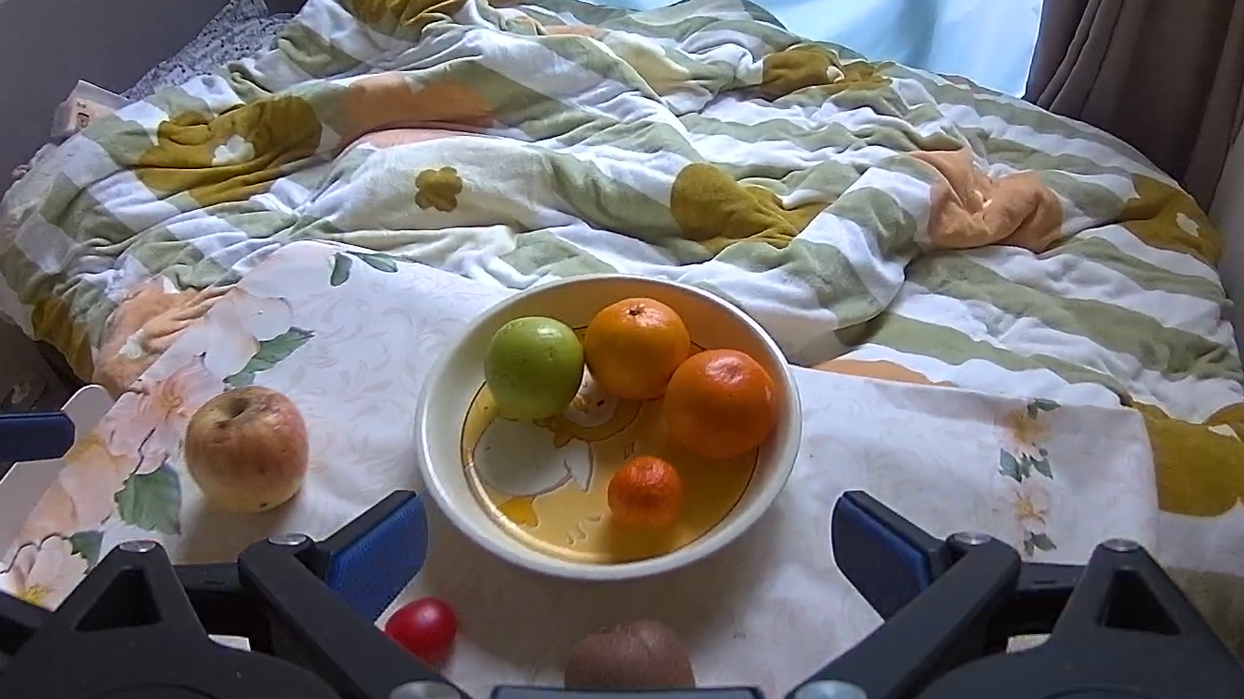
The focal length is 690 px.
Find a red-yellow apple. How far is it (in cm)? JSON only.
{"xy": [247, 437], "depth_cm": 31.0}
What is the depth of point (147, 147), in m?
0.874
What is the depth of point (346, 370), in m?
0.419
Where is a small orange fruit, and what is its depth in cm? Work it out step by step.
Pixel: (638, 341)
Edges: (604, 390), (662, 304)
Apparent size = sqrt((662 - 604)^2 + (390 - 304)^2) = 104 px
Real size ≈ 5.6 cm
Depth = focal length * real size / apparent size = 690 * 5.6 / 104 = 37.2 cm
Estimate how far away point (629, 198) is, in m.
0.808
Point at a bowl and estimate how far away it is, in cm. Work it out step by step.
Pixel: (556, 459)
Edges: (417, 444), (800, 410)
Apparent size = sqrt((800 - 417)^2 + (444 - 410)^2) = 385 px
Real size ≈ 19.5 cm
Depth = focal length * real size / apparent size = 690 * 19.5 / 385 = 34.9 cm
